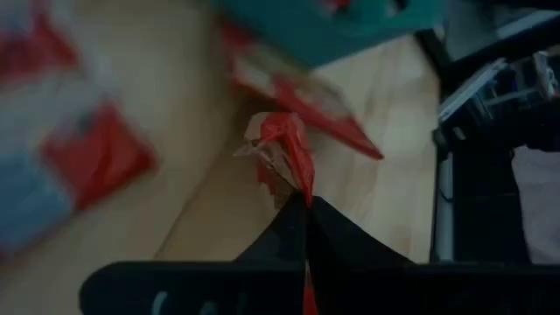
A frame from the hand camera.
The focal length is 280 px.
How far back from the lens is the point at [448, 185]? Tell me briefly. 2.67 m from the camera.
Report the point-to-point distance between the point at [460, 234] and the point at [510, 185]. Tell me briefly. About 0.57 m.
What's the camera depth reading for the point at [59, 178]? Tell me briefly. Somewhere near 0.12 m.
